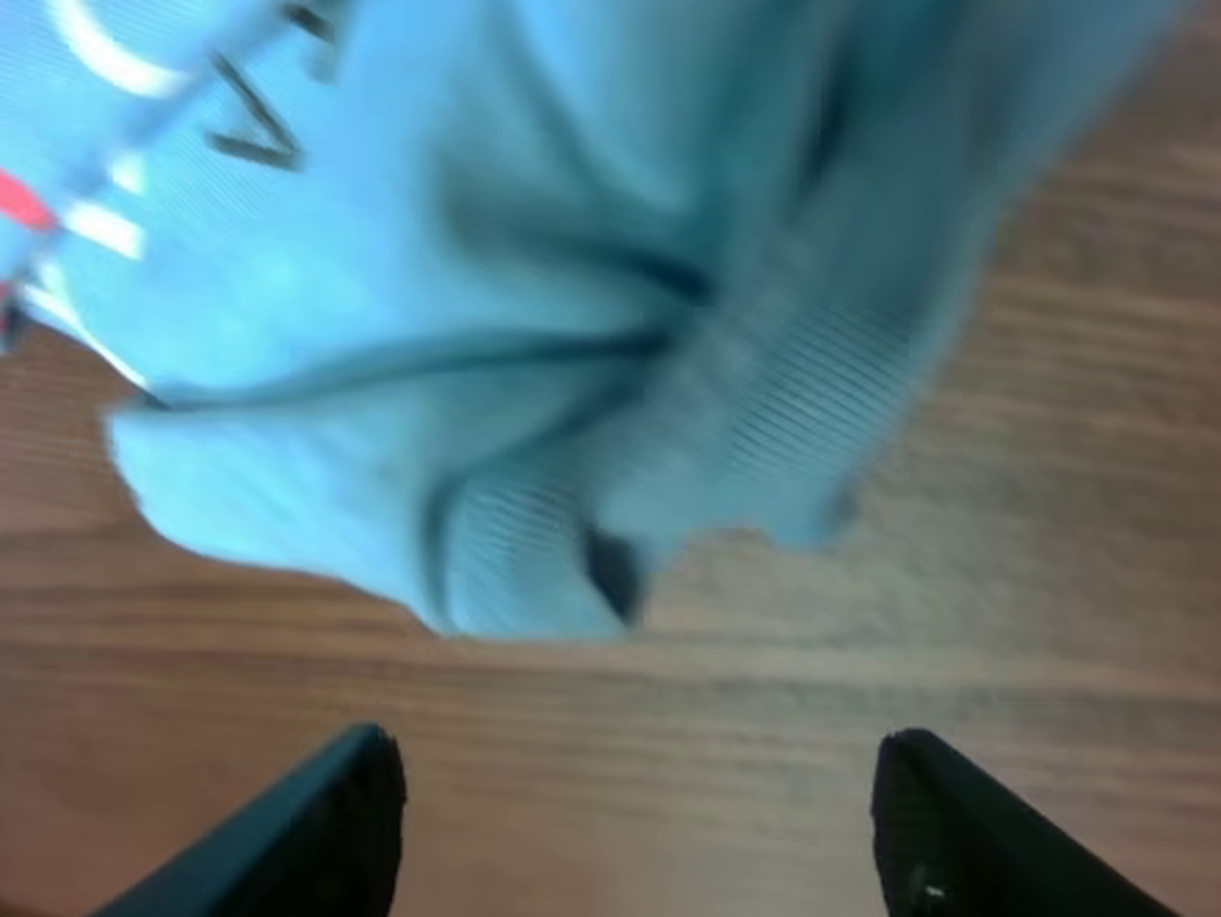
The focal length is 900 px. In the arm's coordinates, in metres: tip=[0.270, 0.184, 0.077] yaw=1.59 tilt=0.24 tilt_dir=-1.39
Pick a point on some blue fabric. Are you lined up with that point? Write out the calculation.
Blue fabric: at (562, 203)
Where the gripper would land: (743, 431)
Gap right in the image ≈ -0.019 m
Gap up in the image ≈ 0.050 m
Image right, in the arm's axes = (cos(yaw), sin(yaw)) = (cos(1.59), sin(1.59)) = (-0.019, 1.000)
Image up, in the arm's axes = (-sin(yaw), cos(yaw)) = (-1.000, -0.019)
Move = gap right * image right + gap up * image up = -0.019 * (-0.019, 1.000) + 0.050 * (-1.000, -0.019) = (-0.050, -0.020) m
Target = tip + move = (0.270, 0.184) + (-0.050, -0.020) = (0.220, 0.164) m
Length of the move = sqrt((-0.050)^2 + (-0.020)^2) = 0.054 m
Lined up (within 0.02 m)? 0.054 >= 0.02, so no
